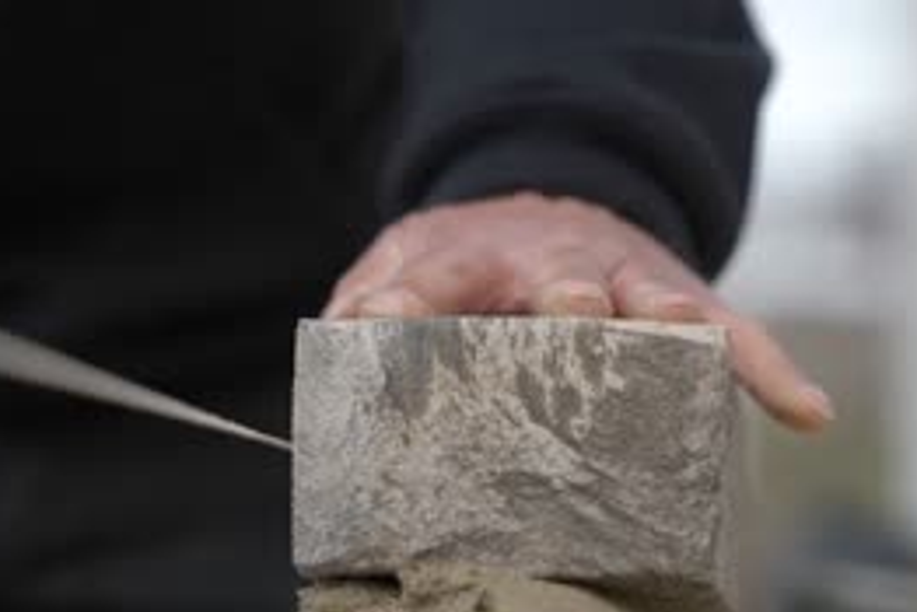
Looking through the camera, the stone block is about 73.4 centimetres away.
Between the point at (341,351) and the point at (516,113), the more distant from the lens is the point at (516,113).
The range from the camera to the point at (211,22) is 102.0 centimetres.
